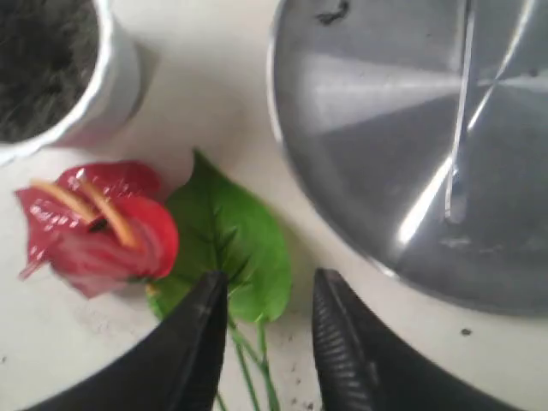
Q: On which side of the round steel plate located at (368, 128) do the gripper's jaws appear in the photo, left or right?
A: left
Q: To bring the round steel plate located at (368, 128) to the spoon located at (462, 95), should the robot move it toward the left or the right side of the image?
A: right
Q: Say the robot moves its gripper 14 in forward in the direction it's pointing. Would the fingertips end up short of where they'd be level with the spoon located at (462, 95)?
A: no
